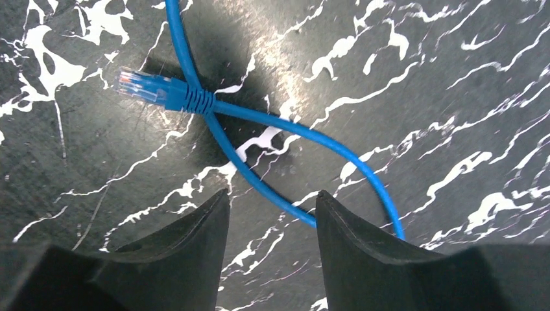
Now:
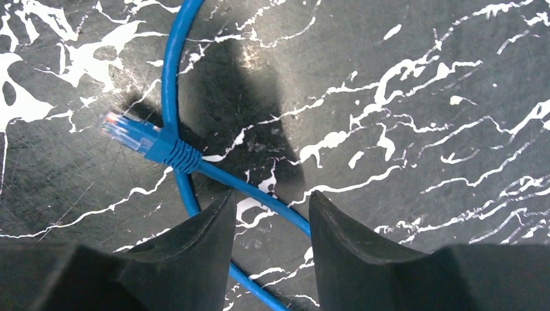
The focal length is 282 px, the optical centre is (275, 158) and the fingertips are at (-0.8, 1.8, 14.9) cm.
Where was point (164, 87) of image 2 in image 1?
[172, 28]
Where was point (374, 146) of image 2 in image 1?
[385, 46]
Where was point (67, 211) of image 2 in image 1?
[119, 164]
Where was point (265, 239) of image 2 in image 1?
[299, 163]
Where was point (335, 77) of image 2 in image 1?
out of view
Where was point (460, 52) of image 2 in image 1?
out of view
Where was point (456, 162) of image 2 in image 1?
[481, 46]
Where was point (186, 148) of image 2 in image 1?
[198, 90]
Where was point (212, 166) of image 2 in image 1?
[227, 103]
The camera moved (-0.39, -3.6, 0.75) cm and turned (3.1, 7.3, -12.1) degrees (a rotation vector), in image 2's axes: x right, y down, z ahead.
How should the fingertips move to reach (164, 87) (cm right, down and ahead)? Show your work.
Match in image 1: (172, 28)
Lens distortion: small
Corrected for the turn = (172, 28) rotated by (-3.1, -7.3, 12.1) degrees = (162, 17)
Disparity in y = 17 - 87 = -70 px
Pixels from centre = 17 - 158 = -141 px
Depth = (focal length · move down - pixels from centre · move ahead) / disparity = (282 · (-3.6) - (-141) · 0.75) / (-70) = (-1015.2 - (-105.75)) / (-70) = -909.45 / (-70) = 13.0 cm
Right of the camera = (x - centre x) · depth / focal length = (164 - 275) · 13.0 / 282 = -5.1 cm
Down from the camera = (y - centre y) · depth / focal length = (87 - 158) · 13.0 / 282 = -3.3 cm
Offset = (right, down, depth) - fingertips = (-5.1, -3.3, 13.0) - (-0.8, 1.8, 14.9) = (-4.3, -5.1, -1.9) cm
Between the fingers? no
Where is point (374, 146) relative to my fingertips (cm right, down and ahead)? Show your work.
Match in image 1: (385, 46)
Lens distortion: small
Corrected for the turn = (385, 46) rotated by (-3.1, -7.3, 12.1) degrees = (362, 88)
Disparity in y = 88 - 146 = -58 px
Pixels from centre = 88 - 158 = -70 px
Depth = (focal length · move down - pixels from centre · move ahead) / disparity = (282 · (-3.6) - (-70) · 0.75) / (-58) = (-1015.2 - (-52.5)) / (-58) = -962.7 / (-58) = 16.6 cm
Right of the camera = (x - centre x) · depth / focal length = (374 - 275) · 16.6 / 282 = 5.8 cm
Down from the camera = (y - centre y) · depth / focal length = (146 - 158) · 16.6 / 282 = -0.7 cm
Offset = (right, down, depth) - fingertips = (5.8, -0.7, 16.6) - (-0.8, 1.8, 14.9) = (6.6, -2.5, 1.7) cm
Between the fingers? no
